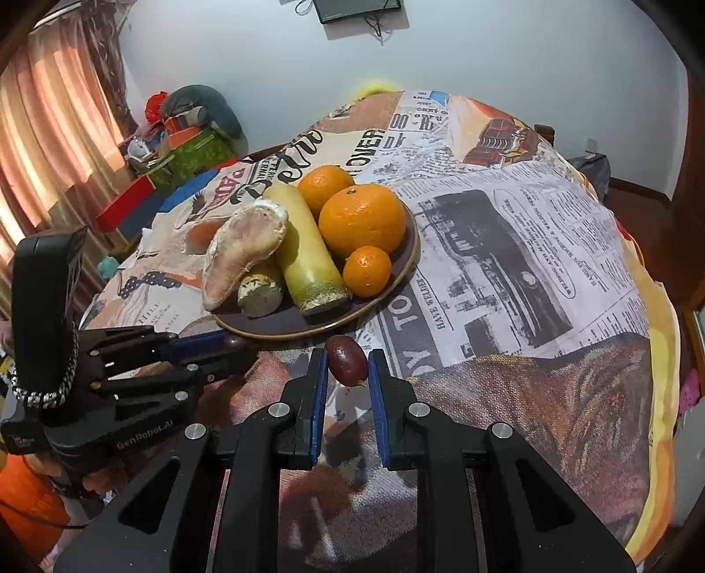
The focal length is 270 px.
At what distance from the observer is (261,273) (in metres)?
0.19

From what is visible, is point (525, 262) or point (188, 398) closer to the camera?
point (188, 398)

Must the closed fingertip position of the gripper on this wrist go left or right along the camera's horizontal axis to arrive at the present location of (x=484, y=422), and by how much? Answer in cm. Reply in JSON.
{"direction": "right", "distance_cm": 7.2}

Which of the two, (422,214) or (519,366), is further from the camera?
(422,214)

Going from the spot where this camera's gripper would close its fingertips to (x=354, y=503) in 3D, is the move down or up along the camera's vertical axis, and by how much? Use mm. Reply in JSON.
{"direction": "down", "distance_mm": 65}

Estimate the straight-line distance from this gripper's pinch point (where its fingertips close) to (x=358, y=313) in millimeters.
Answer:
47

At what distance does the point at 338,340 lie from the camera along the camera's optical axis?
0.427ft

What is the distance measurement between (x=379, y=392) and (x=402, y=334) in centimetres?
7.9

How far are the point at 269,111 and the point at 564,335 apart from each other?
1734 mm

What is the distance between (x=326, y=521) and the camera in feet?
0.32

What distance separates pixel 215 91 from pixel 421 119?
1.46 metres

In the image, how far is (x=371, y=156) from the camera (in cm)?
41.7

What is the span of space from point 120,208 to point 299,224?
42.95 inches

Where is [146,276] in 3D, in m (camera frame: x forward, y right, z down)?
(0.283, -0.254, -0.020)

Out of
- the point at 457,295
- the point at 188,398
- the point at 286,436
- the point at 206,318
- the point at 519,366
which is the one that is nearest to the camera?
the point at 286,436

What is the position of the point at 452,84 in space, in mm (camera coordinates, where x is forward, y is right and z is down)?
(992, 542, -1040)

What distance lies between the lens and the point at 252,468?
2.07 inches

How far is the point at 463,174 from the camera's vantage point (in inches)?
11.20

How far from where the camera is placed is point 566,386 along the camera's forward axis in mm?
123

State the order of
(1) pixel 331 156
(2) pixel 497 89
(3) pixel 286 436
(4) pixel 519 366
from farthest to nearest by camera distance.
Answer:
(2) pixel 497 89 → (1) pixel 331 156 → (4) pixel 519 366 → (3) pixel 286 436

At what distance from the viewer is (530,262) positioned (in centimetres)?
18.1

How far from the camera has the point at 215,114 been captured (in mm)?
1252

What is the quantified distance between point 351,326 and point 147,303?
0.24 m

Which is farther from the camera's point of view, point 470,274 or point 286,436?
point 470,274

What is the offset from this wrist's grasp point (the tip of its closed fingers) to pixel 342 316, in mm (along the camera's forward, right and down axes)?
(45, -2, -21)

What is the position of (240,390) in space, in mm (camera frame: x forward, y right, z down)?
(163, -69, 65)

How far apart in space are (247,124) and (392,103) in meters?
1.34
